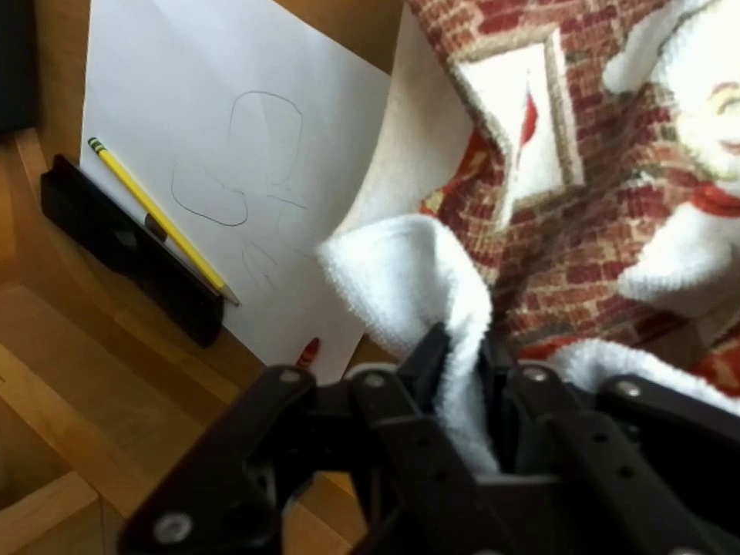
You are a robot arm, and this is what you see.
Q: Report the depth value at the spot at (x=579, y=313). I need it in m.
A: Around 0.171 metres.
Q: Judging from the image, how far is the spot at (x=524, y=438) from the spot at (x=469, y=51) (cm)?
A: That's roughly 11.6 centimetres.
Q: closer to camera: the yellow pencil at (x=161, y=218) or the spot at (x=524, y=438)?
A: Closer: the spot at (x=524, y=438)
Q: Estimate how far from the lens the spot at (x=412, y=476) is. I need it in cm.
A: Depth: 8.8 centimetres.
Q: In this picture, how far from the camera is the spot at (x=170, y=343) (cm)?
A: That's 44.6 centimetres.
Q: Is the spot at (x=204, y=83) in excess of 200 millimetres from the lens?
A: yep
